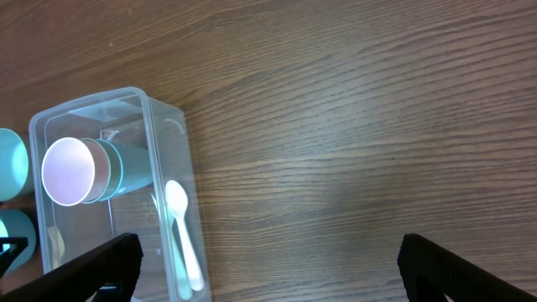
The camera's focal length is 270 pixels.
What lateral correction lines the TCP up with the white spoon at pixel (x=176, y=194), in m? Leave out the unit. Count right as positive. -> -0.134
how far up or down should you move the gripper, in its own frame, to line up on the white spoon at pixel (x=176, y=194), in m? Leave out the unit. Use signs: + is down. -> 0.156
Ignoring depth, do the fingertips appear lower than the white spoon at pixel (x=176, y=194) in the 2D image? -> yes
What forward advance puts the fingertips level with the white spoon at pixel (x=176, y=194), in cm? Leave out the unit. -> 26.7
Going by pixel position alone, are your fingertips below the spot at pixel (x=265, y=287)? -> no
